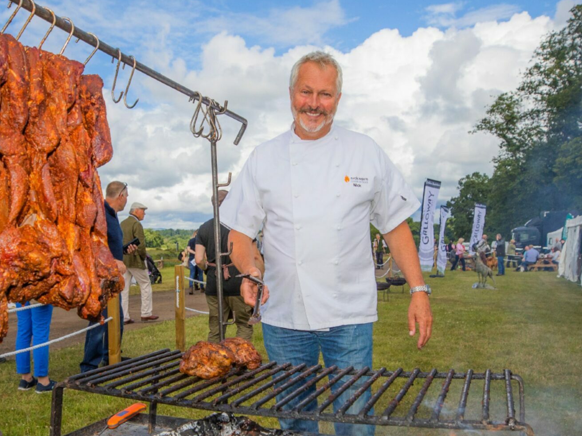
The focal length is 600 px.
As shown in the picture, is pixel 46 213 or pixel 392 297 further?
pixel 392 297

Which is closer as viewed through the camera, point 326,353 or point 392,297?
point 326,353

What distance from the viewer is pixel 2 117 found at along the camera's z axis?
2841 mm

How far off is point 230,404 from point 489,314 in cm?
1270

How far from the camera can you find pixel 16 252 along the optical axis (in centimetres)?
272

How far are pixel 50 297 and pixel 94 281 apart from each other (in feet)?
0.81

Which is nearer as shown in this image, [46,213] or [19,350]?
[46,213]

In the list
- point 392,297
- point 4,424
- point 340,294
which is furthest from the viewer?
point 392,297

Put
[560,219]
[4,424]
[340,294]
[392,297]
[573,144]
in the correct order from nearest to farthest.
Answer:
[340,294] < [4,424] < [392,297] < [573,144] < [560,219]

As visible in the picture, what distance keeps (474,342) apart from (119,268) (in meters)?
8.57

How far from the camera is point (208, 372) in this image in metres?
3.25

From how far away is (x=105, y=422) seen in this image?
14.2 ft

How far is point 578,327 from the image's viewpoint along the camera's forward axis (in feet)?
40.9

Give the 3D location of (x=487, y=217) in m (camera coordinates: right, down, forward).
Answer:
(21.53, 0.20, 71.25)

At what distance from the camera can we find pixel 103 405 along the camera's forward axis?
5.85 metres

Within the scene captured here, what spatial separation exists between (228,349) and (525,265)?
118 ft

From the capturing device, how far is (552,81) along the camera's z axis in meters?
41.0

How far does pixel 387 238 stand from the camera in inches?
157

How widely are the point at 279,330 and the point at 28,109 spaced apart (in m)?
2.10

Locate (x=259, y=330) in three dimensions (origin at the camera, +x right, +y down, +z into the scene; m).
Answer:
(-0.61, 2.09, 10.88)

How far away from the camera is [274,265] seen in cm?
397

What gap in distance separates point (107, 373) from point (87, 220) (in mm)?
859

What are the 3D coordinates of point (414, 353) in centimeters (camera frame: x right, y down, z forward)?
(185, 210, 938)
